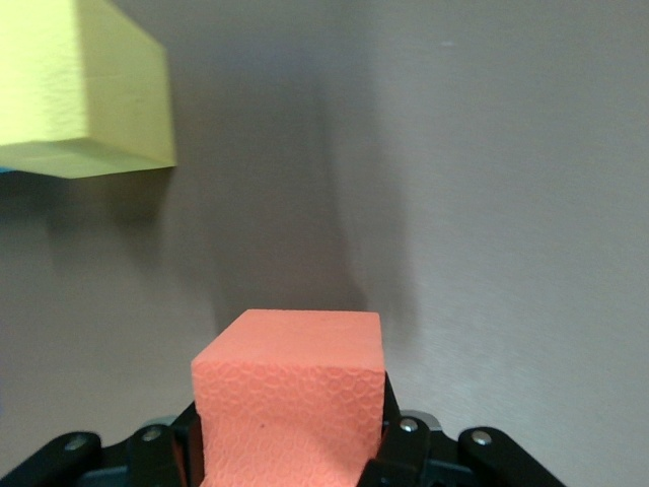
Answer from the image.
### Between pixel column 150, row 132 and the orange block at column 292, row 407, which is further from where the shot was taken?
pixel column 150, row 132

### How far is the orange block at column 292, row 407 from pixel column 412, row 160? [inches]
approx. 4.9 in

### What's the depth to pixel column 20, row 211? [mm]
approx. 206 mm

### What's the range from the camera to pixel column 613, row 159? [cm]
approx. 17.8 cm

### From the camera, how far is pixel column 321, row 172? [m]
approx. 0.192 m

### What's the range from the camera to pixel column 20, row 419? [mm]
approx. 214 mm

